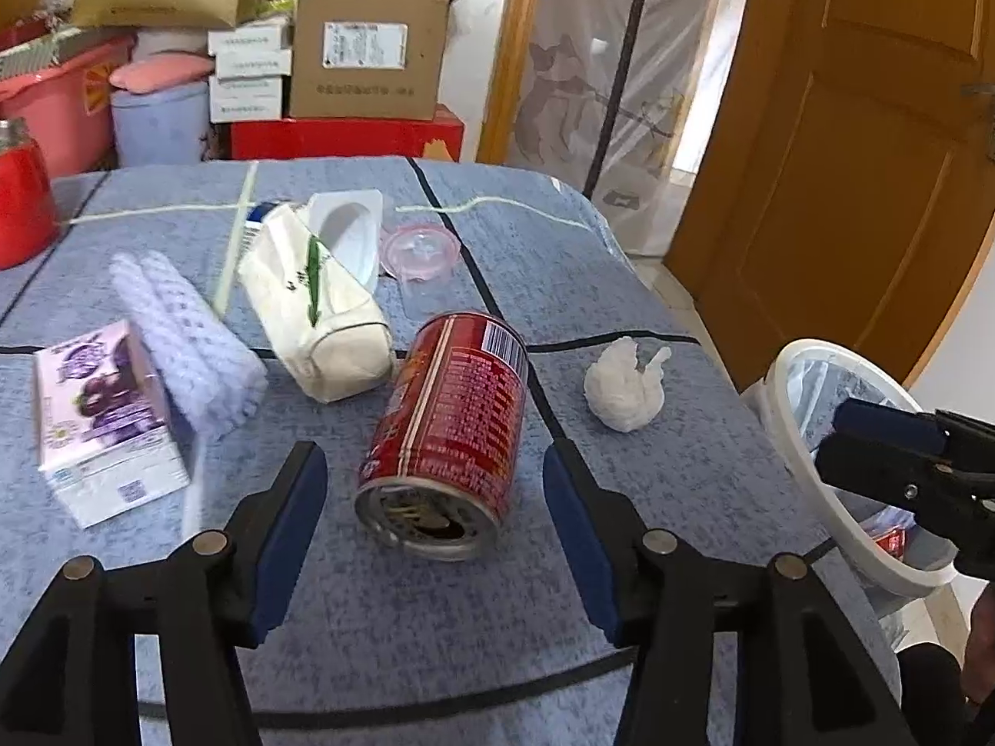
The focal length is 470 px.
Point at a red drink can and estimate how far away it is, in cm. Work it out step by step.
Pixel: (447, 426)
Edges: (386, 409), (516, 461)
Span in the image = sqrt((516 - 386)^2 + (461 - 409)^2) = 140 px
Real span ≈ 4.7 cm
Distance = focal length * real span / span in the image = 470 * 4.7 / 140 = 15.8 cm
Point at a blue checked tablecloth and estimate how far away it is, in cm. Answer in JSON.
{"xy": [591, 639], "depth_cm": 13.2}
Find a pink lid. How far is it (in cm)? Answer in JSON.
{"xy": [420, 248], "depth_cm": 27.3}
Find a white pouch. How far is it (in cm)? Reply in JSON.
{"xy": [321, 318], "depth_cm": 19.2}
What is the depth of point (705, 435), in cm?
21.1
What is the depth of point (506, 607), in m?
0.141
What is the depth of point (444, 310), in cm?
27.1
